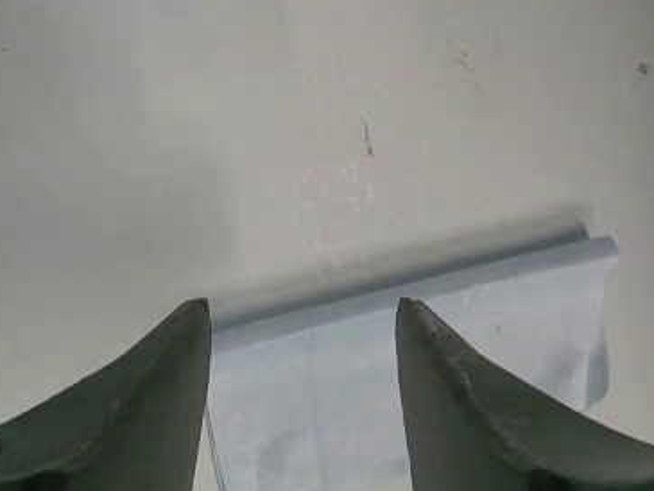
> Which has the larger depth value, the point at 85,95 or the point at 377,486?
the point at 377,486
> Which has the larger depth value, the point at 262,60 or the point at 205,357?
the point at 262,60
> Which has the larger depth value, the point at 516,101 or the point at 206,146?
the point at 516,101
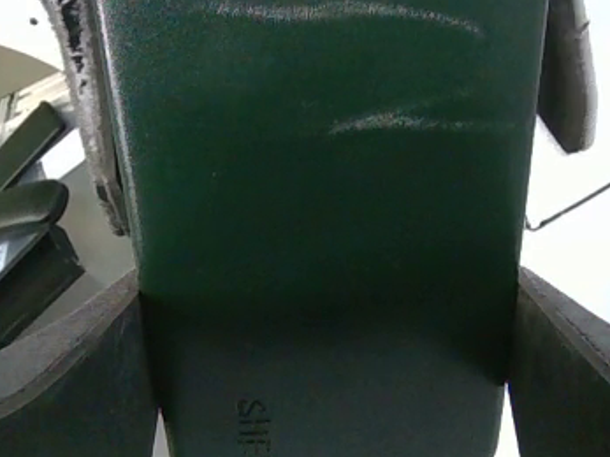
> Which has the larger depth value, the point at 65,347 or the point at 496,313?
the point at 496,313
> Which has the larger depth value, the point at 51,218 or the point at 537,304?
the point at 51,218
